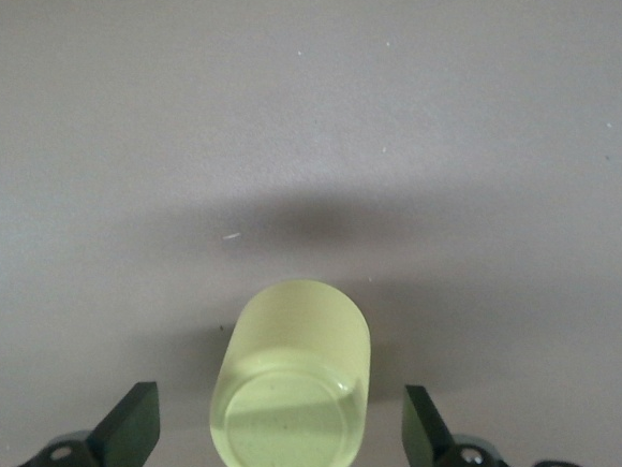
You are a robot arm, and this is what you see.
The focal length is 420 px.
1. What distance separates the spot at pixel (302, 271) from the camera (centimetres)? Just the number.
22.7
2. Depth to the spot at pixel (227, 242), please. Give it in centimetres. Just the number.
22.8
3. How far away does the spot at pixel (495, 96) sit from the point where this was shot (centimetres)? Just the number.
21.6
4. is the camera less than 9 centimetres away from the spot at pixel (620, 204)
no
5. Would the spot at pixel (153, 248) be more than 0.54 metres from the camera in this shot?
no
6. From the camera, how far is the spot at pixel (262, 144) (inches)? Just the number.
8.8
